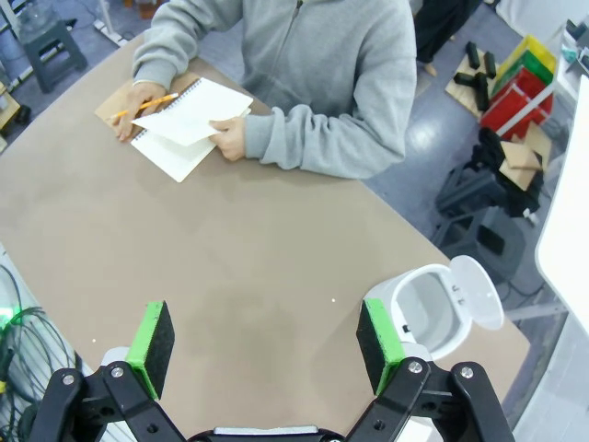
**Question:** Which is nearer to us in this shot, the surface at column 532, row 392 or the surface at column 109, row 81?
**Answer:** the surface at column 109, row 81

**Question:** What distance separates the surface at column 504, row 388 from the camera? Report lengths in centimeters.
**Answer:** 55.4 centimetres

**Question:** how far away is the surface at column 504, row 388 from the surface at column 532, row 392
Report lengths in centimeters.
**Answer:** 135.4 centimetres

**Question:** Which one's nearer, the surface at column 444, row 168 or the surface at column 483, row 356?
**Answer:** the surface at column 483, row 356

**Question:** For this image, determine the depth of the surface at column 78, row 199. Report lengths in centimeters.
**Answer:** 54.7 centimetres

